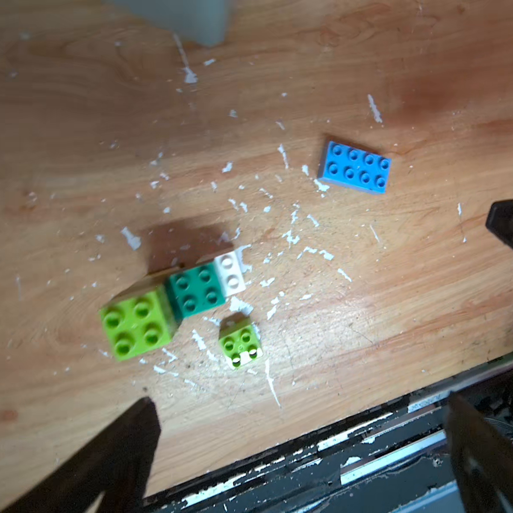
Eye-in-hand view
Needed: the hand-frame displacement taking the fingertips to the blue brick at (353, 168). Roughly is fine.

5 cm to the right, 3 cm up, 21 cm forward

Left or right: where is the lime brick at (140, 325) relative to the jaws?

Left

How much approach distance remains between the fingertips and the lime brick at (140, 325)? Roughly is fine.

7 cm

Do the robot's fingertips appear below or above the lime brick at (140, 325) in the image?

Below

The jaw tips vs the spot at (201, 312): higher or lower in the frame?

Lower

